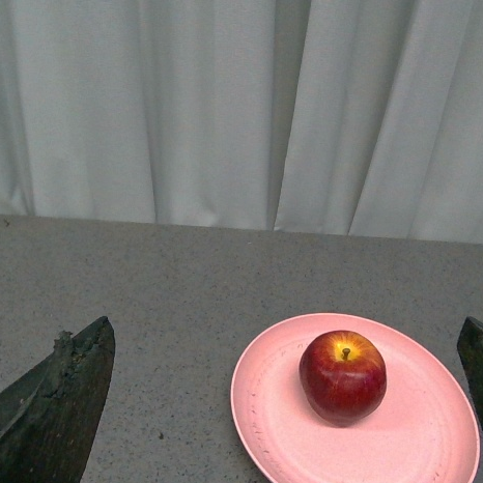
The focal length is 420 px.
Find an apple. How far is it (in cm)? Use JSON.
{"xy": [342, 367], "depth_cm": 35.7}
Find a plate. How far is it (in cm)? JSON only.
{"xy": [414, 448], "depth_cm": 37.2}
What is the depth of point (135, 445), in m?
0.367
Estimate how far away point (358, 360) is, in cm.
36.2
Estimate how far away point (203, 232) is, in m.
0.682
